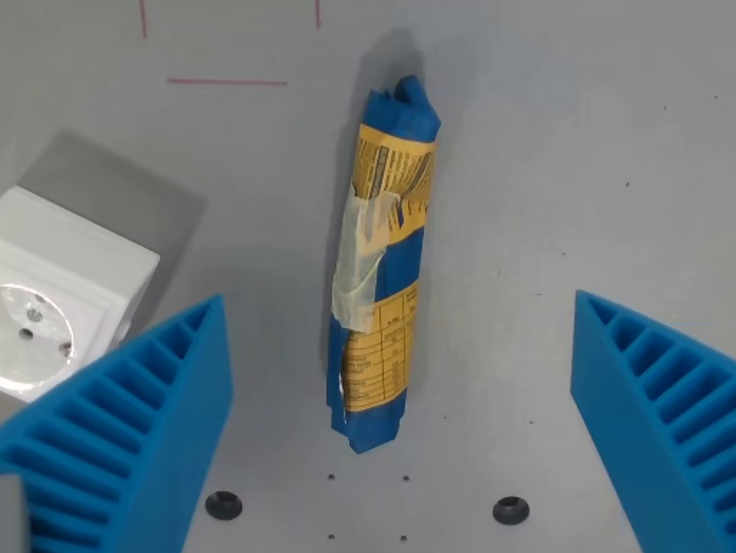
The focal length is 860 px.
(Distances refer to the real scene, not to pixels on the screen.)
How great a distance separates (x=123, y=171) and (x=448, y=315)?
0.486 feet

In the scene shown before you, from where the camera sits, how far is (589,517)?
1.384 feet

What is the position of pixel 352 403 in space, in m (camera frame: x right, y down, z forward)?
(-0.006, 0.053, 0.358)

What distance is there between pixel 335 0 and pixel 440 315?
0.137 meters

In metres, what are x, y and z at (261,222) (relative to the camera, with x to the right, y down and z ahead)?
(-0.044, -0.022, 0.363)

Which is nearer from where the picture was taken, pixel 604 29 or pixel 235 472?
pixel 604 29

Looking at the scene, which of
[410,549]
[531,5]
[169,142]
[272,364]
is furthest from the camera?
[410,549]

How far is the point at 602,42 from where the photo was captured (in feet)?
1.086

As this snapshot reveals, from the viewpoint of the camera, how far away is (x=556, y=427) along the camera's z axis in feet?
1.318

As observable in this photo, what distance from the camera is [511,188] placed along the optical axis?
0.355 m

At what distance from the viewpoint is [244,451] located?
41.0cm

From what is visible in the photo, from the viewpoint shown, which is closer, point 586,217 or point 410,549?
point 586,217

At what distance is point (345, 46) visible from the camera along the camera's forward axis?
0.334 metres

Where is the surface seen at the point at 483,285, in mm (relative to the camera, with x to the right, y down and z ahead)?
(50, 4, 373)

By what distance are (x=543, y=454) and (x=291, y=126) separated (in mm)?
194

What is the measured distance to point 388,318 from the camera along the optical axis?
1.150 feet

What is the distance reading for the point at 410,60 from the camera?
33.6cm

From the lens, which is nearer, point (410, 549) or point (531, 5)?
point (531, 5)

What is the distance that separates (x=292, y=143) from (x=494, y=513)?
20.7cm

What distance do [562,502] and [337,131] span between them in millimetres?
212

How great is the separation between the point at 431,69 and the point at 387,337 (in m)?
0.107

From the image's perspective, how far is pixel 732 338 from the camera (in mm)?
381

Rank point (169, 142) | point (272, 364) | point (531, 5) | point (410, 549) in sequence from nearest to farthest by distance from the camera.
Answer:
point (531, 5) < point (169, 142) < point (272, 364) < point (410, 549)
